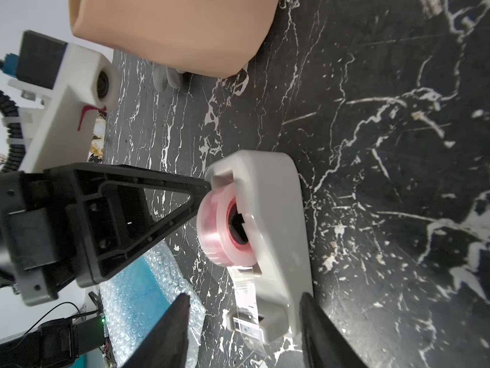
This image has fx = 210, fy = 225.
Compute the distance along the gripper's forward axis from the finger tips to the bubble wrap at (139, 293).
Roughly 4.8 inches
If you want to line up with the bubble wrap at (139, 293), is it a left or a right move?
Left
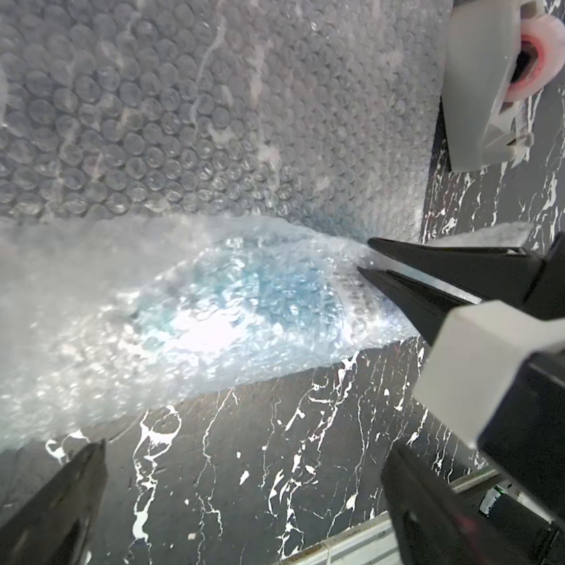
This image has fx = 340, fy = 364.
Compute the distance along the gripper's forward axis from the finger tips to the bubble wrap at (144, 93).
Roughly 4.9 inches
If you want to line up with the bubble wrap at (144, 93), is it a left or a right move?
Left
